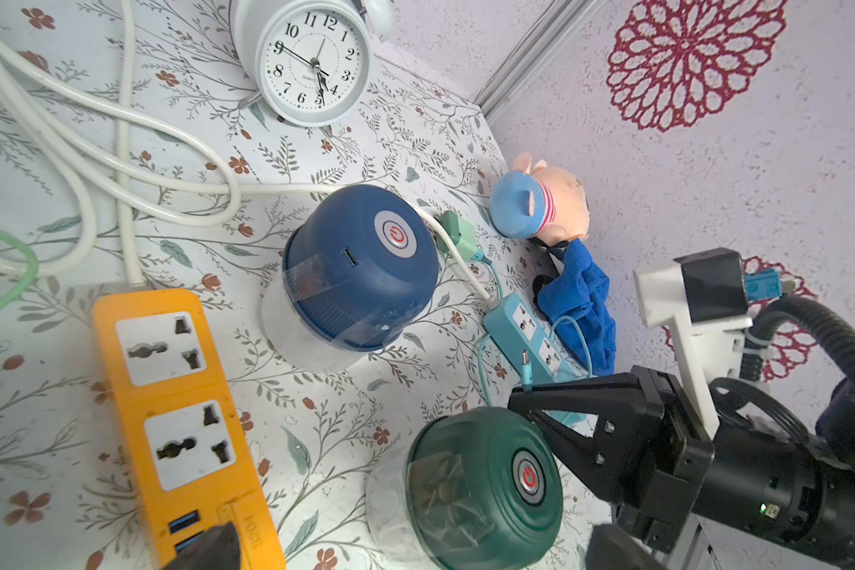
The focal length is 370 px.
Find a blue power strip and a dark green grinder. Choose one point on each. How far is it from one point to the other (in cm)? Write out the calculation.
Blue power strip: pixel (513, 327), depth ≈ 40.5 cm
Dark green grinder: pixel (465, 497), depth ≈ 19.1 cm
Offset across the image ≈ 11.3 cm
Depth offset = 40.5 - 19.1 = 21.4 cm
Total distance = sqrt(offset across the image^2 + depth offset^2) = sqrt(11.3^2 + 21.4^2) = 24.2 cm
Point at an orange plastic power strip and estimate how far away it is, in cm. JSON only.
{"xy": [200, 490], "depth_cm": 17.9}
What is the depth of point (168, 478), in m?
0.173
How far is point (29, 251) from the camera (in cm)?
19.3
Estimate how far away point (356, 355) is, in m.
0.246
